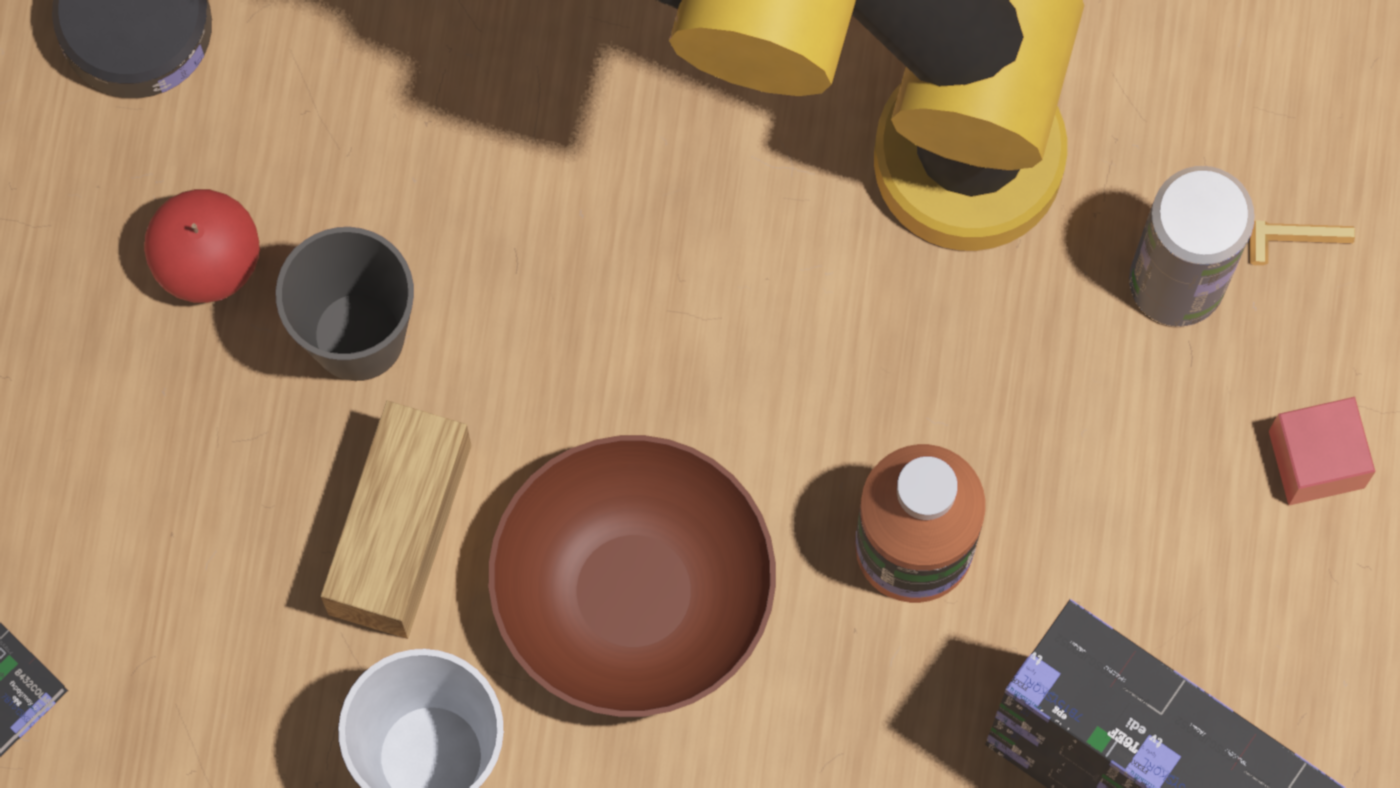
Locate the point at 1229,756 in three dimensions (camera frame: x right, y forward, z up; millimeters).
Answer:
(261, 2155, -179)

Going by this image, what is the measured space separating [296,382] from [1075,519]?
1.408ft

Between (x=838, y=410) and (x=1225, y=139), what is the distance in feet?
0.867

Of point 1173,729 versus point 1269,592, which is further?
point 1269,592

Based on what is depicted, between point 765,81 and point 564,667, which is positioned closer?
point 765,81

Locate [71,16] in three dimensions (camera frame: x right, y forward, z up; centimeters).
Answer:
(-34.4, 238.9, 20.7)

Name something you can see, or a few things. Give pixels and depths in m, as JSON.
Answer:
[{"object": "cup", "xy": [347, 301], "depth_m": 2.382}, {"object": "block", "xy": [397, 519], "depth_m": 2.304}]

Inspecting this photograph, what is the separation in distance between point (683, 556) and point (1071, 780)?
0.247 meters

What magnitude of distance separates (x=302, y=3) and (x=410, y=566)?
341 mm

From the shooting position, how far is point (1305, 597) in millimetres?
2346

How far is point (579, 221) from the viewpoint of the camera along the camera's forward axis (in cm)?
239.7

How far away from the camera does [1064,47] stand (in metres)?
2.221

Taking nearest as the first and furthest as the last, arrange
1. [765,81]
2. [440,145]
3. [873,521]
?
[765,81]
[873,521]
[440,145]

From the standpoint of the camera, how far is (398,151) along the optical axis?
2407 millimetres

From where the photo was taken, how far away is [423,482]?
2.309 m

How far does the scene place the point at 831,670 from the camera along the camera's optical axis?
233.6cm

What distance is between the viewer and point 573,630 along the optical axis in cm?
233.7

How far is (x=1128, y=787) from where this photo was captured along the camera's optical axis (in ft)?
7.159
